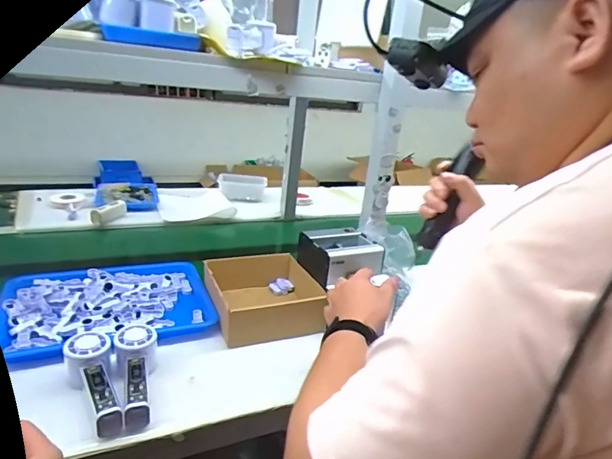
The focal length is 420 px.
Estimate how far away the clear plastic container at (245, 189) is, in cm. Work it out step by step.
Edge pixels: (217, 181), (267, 185)
True span ≈ 17.8 cm
Span in pixels = √((267 - 217)² + (185 - 181)²) = 50 px
Distance = focal length × true span / span in pixels = 420 × 17.8 / 50 = 149.5 cm
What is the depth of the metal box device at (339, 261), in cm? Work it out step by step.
Edge pixels: (296, 259), (383, 259)
True span ≈ 17.6 cm
Span in pixels = 383 - 296 = 87 px
Distance = focal length × true span / span in pixels = 420 × 17.6 / 87 = 85.0 cm
